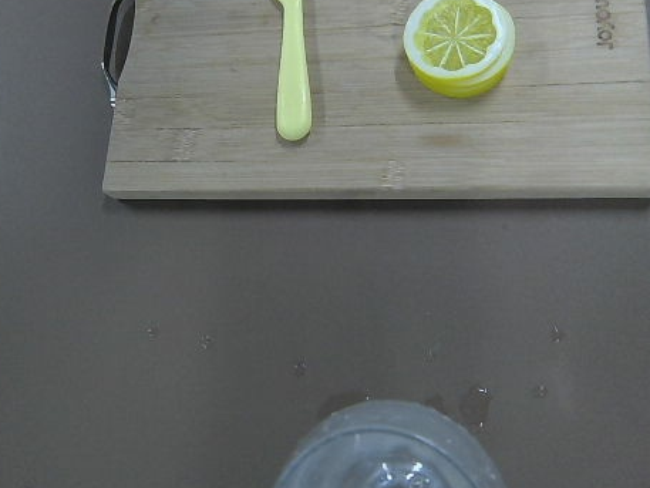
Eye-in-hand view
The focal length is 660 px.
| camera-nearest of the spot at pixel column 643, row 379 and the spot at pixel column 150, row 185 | The spot at pixel column 643, row 379 |
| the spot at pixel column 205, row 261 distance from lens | 16.2 in |
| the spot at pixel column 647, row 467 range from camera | 13.6 in |
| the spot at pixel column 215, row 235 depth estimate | 16.3 in |
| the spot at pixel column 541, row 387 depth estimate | 14.2 in |
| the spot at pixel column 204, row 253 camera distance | 16.2 in |
